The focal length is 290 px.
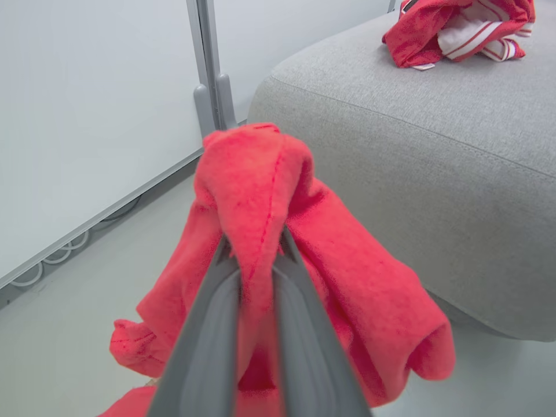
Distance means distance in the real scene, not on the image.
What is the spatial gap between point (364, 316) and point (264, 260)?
0.048 meters

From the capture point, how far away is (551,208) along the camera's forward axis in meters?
0.284

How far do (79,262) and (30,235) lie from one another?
12.8 cm

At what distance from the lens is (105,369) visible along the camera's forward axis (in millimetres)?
452

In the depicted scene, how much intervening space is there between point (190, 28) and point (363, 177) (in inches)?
18.59

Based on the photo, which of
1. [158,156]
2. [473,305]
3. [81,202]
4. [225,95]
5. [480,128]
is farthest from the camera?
[225,95]

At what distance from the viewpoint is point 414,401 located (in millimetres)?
432

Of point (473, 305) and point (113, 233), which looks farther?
point (113, 233)

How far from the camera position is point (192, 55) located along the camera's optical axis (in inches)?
23.34

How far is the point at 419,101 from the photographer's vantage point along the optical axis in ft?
1.160

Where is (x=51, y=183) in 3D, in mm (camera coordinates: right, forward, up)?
(-404, 476, 44)

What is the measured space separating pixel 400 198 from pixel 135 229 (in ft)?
1.885

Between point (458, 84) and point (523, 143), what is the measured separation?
111 mm

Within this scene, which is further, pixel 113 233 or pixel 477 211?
pixel 113 233

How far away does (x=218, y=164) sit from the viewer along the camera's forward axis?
0.275ft

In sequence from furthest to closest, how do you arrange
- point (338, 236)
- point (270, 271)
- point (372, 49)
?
point (372, 49), point (338, 236), point (270, 271)

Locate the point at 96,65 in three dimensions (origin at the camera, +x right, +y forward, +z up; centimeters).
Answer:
(-30.7, 44.9, 24.2)

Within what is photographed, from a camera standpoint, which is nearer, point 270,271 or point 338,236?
point 270,271

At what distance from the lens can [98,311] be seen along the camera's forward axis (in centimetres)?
51.9

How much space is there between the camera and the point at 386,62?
41.4cm

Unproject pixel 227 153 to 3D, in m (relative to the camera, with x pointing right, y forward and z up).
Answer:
(-0.016, 0.086, 0.017)

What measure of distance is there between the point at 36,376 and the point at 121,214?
362 mm

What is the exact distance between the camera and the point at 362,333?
4.02 inches
